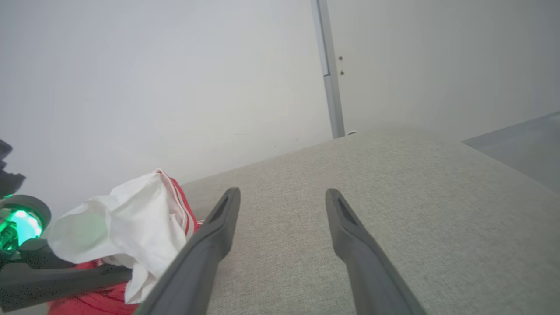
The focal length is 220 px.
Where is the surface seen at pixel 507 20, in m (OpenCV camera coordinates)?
(0.669, -0.452, 0.587)

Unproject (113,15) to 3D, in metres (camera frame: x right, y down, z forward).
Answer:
(-0.351, -0.334, 0.436)

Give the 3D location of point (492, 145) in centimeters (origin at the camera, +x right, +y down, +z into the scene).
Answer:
(80.6, -10.7, 79.1)

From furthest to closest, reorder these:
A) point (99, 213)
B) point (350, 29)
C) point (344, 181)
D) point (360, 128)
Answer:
1. point (360, 128)
2. point (350, 29)
3. point (344, 181)
4. point (99, 213)

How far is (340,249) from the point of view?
0.087 m

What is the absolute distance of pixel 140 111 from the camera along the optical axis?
0.528 meters

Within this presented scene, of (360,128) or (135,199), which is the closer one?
(135,199)

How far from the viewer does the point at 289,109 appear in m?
0.574

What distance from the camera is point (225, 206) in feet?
0.305

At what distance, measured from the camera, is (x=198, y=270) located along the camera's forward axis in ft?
0.215

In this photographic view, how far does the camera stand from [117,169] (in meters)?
0.588

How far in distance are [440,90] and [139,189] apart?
832 millimetres

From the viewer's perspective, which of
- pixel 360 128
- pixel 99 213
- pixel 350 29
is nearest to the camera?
pixel 99 213

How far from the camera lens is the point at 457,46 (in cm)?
60.9

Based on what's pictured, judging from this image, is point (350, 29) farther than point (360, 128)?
No

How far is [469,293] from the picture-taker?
160mm

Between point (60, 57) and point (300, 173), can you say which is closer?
point (300, 173)

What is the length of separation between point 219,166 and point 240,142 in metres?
0.094

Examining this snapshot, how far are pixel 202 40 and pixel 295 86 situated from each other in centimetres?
23.6

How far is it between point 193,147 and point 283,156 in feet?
0.951

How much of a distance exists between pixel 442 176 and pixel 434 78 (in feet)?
1.774

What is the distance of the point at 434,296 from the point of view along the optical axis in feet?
0.541

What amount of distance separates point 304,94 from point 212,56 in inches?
9.35
